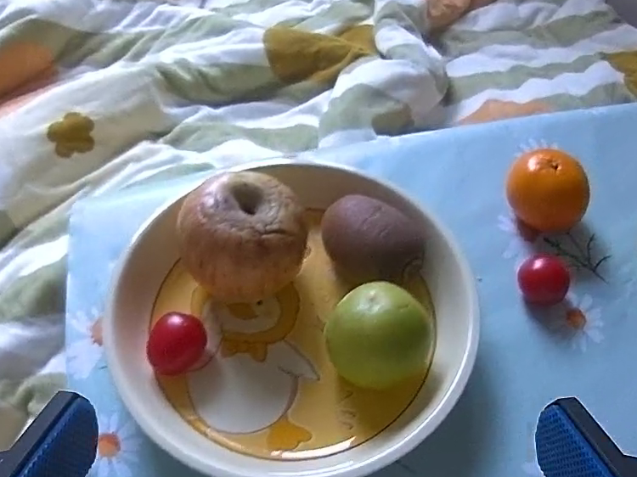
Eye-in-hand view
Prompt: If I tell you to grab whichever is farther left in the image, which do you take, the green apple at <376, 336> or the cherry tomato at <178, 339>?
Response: the cherry tomato

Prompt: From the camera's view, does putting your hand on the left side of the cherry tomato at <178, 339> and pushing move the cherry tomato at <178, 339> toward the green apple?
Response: yes

